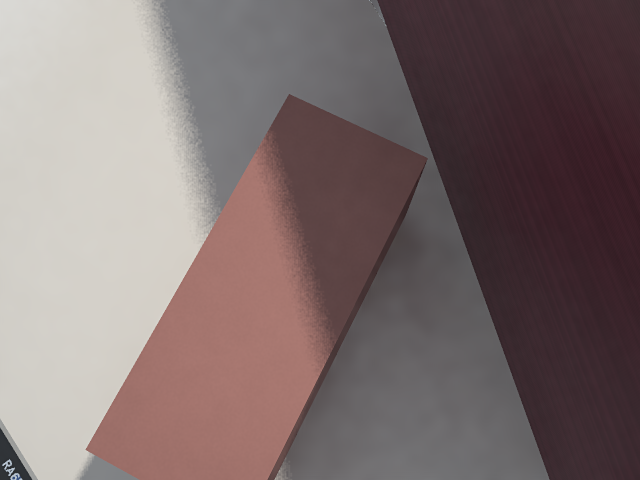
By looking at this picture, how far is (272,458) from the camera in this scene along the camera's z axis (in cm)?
17.0

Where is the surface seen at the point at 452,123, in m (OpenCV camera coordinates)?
(0.039, -0.035, 0.213)

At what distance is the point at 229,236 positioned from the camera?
0.185 m

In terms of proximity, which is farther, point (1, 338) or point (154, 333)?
point (1, 338)

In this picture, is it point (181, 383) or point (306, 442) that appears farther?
point (306, 442)

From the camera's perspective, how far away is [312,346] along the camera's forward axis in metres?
0.177

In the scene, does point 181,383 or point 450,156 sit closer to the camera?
point 181,383

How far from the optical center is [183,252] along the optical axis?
0.234m

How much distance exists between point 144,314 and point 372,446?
3.24 inches

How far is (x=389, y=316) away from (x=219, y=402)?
7.4cm

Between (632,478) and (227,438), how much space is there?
9.2 cm

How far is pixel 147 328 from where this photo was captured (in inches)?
8.96

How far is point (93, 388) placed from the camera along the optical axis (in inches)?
8.75

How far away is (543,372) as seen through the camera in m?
0.195

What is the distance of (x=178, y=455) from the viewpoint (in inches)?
6.70

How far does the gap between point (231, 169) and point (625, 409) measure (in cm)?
14.4

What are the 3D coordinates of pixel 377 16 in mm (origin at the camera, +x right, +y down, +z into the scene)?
(21, -80, 259)

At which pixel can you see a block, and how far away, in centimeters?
[263, 304], 18.0 centimeters
